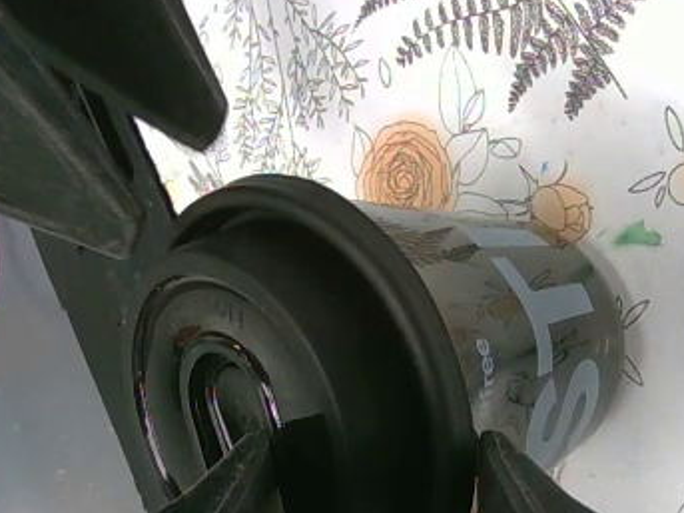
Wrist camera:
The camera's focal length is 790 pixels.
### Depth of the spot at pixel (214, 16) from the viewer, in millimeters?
I'd say 318 mm.

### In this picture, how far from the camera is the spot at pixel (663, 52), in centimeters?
The depth is 18.9 cm.

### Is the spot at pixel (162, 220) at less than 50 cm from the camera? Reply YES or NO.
YES

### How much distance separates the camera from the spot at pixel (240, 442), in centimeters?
13.4 cm, roughly.

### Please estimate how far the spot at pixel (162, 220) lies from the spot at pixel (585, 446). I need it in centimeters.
Straight line: 22.8 cm.

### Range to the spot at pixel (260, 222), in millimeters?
The depth is 146 mm.

